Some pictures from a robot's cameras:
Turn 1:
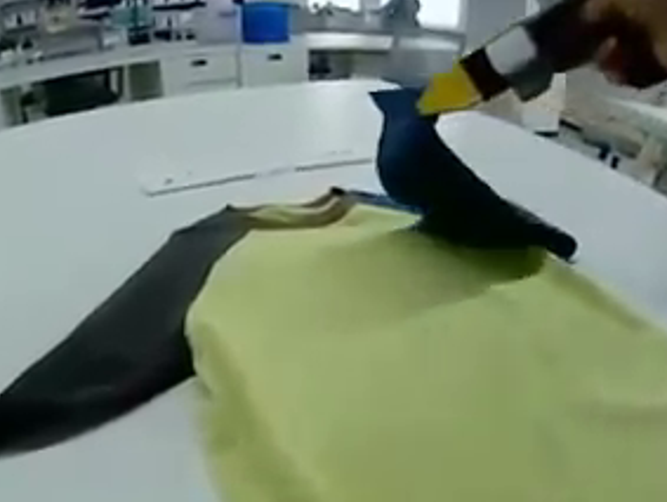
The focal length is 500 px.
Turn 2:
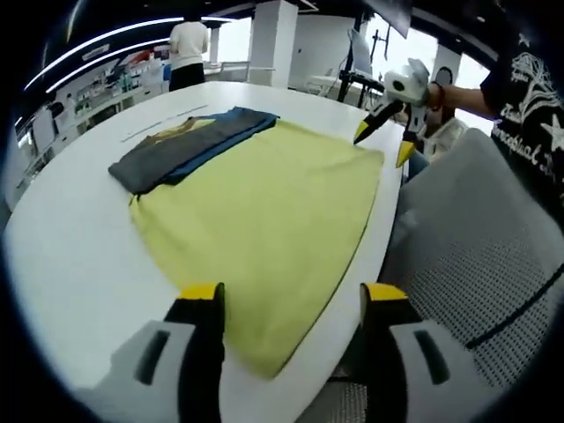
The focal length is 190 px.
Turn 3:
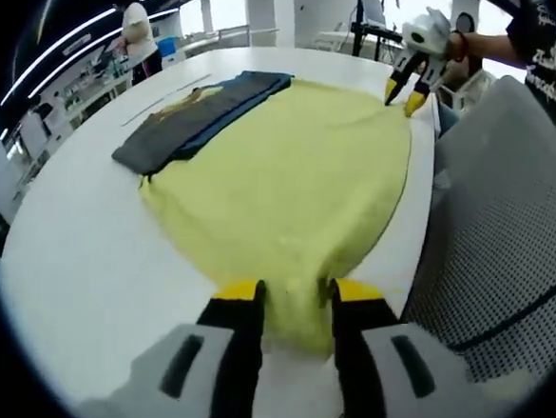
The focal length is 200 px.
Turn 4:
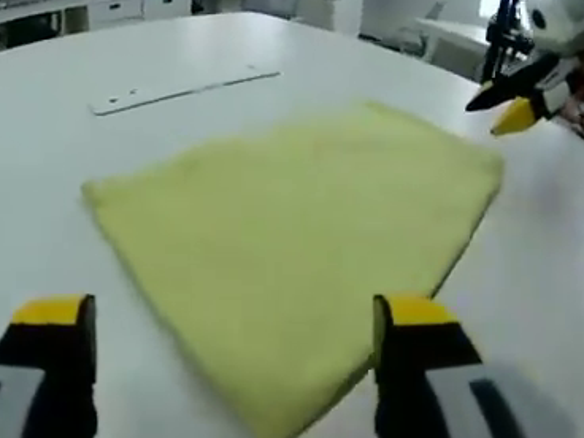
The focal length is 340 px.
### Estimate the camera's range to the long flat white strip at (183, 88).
40.6 centimeters

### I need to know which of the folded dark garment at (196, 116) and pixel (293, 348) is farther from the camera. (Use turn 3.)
the folded dark garment at (196, 116)

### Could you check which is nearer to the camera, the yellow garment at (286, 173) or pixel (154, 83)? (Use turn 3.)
the yellow garment at (286, 173)

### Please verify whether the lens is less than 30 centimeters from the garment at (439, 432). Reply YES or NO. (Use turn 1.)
YES

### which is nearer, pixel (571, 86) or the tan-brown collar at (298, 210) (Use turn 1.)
the tan-brown collar at (298, 210)

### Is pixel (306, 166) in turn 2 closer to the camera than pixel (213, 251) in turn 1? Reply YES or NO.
YES

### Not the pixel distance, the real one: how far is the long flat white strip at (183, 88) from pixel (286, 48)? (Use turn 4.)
33.2 centimeters

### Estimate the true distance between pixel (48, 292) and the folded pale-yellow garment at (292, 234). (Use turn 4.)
16.2 centimeters

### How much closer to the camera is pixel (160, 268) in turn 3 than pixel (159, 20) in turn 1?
493.0 centimeters

